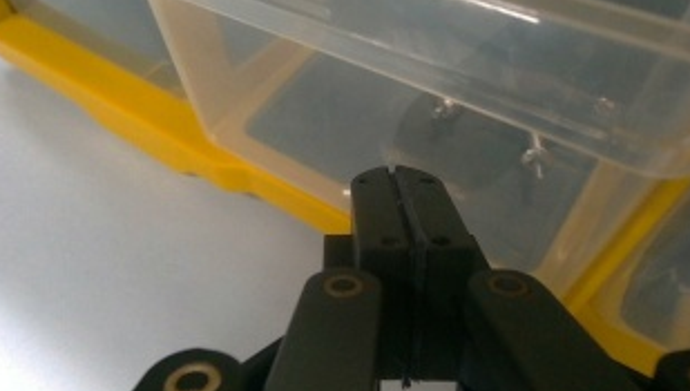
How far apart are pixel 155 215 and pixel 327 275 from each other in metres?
0.115

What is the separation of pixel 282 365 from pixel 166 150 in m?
0.128

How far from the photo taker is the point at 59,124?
0.201 meters

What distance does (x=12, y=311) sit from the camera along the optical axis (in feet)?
0.502

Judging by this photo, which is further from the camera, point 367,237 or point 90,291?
point 90,291

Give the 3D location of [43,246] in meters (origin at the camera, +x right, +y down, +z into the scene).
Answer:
(-0.104, 0.018, 0.167)

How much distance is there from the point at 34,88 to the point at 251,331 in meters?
0.158

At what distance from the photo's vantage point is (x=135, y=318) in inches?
5.90

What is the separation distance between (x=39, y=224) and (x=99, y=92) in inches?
2.03

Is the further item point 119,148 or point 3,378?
point 119,148

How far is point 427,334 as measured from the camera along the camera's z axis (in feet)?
0.270

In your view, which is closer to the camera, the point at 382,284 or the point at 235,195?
the point at 382,284

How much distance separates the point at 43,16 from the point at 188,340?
147mm

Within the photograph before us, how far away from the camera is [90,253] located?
0.164 metres

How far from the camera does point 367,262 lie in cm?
8.1

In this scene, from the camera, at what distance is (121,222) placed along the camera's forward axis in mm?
171

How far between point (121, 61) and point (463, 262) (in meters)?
0.157

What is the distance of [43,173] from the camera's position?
18.6 cm

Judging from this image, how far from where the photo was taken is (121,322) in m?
0.149

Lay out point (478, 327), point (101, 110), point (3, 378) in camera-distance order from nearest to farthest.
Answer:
1. point (478, 327)
2. point (3, 378)
3. point (101, 110)

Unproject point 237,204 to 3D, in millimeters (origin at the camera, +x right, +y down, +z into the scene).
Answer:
(-38, 3, 173)

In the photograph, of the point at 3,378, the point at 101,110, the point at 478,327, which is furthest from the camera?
the point at 101,110

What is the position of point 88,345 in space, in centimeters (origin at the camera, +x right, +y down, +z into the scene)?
(-7.7, 4.5, 14.6)
